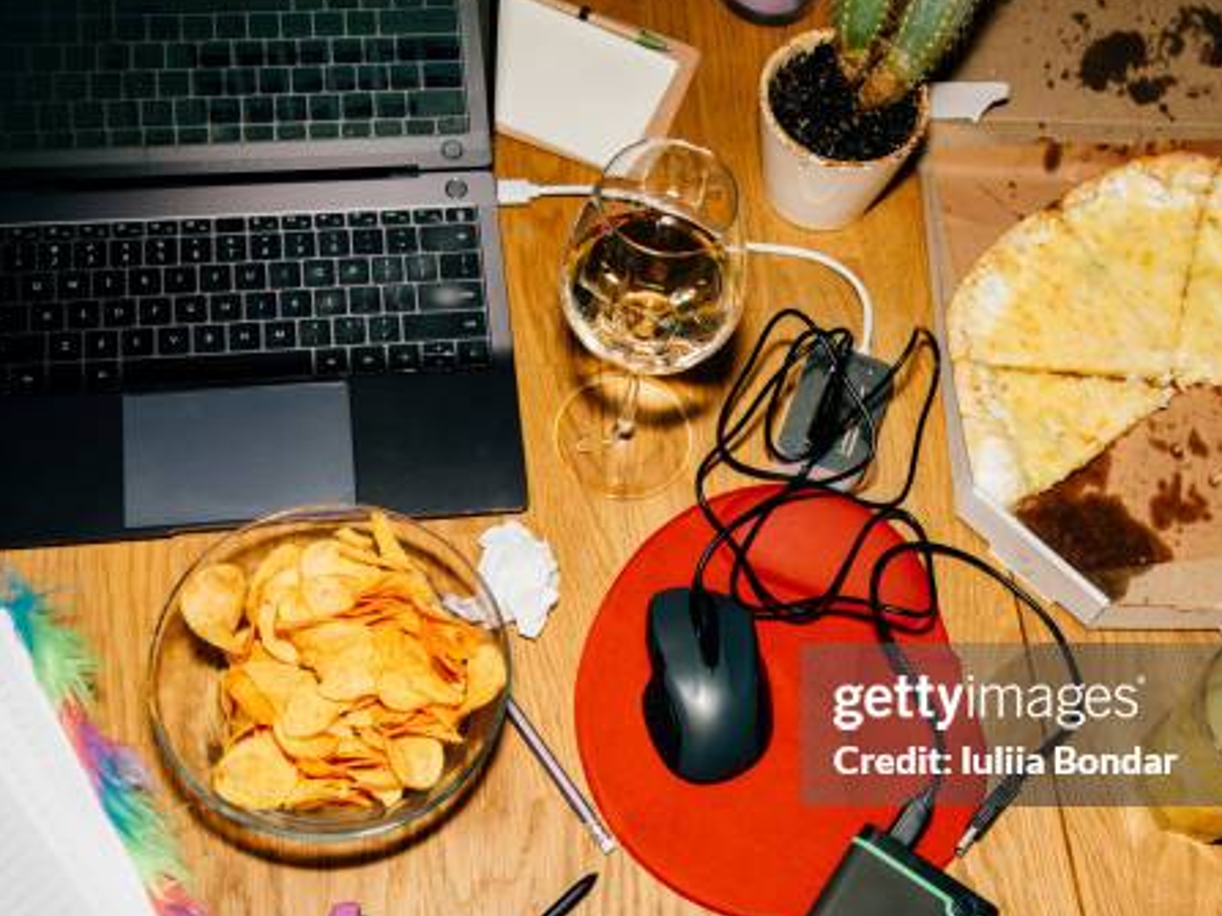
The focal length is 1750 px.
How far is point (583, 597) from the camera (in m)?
0.892
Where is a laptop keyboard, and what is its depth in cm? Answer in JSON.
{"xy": [228, 299], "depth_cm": 90.2}
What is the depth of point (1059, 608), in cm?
91.7
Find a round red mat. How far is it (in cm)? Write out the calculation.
Position in the image: (761, 805)
Opposite edges: (723, 909), (761, 488)
Size in pixels = sqrt((761 - 723)^2 + (909 - 488)^2) = 423 px
Actual size: about 20.7 cm
Distance = focal length * actual size / size in pixels = 1750 * 20.7 / 423 = 85.6 cm
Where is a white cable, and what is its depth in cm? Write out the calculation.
Position in the image: (761, 247)
Opposite edges: (501, 179), (870, 296)
Size in pixels = sqrt((870 - 501)^2 + (296 - 179)^2) = 387 px
Actual size: about 21.1 cm
Distance = focal length * actual size / size in pixels = 1750 * 21.1 / 387 = 95.4 cm
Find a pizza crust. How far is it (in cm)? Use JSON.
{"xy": [1168, 318], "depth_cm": 99.5}
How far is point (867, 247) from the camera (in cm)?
97.8
